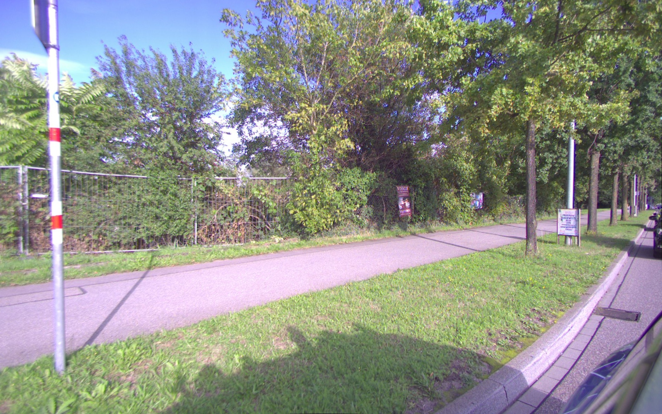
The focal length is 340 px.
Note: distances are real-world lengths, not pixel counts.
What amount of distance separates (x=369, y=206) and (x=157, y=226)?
6.71 m

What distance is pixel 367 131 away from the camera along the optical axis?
458 inches

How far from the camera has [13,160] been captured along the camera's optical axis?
7.88m

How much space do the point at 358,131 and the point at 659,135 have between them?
903 inches

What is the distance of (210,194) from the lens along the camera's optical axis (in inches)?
424

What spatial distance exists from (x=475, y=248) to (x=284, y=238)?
5.58 m

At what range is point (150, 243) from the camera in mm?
9464

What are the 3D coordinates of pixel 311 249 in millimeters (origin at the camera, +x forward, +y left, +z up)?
(8854, 382, -1145)

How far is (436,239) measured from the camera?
1162 centimetres

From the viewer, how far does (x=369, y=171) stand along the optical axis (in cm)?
1236

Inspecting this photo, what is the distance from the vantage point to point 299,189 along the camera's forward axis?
9.71 metres

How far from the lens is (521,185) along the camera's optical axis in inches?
1158

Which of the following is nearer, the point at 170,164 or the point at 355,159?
the point at 170,164

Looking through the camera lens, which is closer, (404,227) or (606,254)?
(606,254)

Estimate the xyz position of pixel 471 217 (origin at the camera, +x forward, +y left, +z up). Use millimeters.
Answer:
(17460, -7368, -720)

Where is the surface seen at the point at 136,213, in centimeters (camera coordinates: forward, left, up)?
(841, 467, -26)

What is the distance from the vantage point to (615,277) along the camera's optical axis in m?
7.03

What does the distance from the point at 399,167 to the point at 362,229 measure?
421 centimetres

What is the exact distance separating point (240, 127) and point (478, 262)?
8496 mm

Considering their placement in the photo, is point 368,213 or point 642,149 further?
point 642,149

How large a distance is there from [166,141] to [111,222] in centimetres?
238

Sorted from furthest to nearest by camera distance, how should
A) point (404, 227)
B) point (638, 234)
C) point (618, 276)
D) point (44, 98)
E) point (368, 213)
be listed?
1. point (638, 234)
2. point (404, 227)
3. point (368, 213)
4. point (44, 98)
5. point (618, 276)

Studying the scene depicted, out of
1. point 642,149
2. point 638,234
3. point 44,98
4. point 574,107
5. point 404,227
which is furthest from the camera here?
point 642,149
